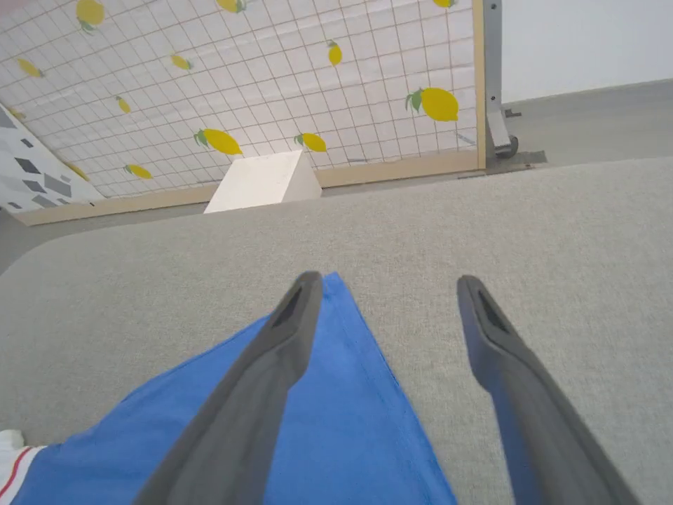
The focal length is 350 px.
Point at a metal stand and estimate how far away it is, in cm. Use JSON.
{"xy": [505, 142], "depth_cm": 85.1}
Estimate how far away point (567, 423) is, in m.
0.063
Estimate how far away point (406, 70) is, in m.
0.750
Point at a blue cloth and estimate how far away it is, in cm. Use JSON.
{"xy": [352, 454], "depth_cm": 23.0}
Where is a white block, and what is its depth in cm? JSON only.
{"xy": [268, 179], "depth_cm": 88.6}
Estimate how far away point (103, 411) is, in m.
0.300
